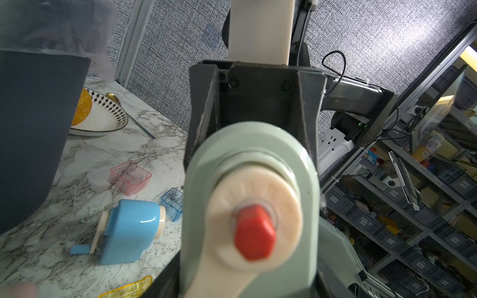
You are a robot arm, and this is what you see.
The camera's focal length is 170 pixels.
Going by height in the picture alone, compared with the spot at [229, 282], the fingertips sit higher.
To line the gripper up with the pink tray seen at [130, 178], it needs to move 0.245 metres to the left.
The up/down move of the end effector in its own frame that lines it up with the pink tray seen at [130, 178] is 0.122 metres down.
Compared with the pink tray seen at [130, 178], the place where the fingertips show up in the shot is lower.
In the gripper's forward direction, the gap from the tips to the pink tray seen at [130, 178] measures 0.235 metres.
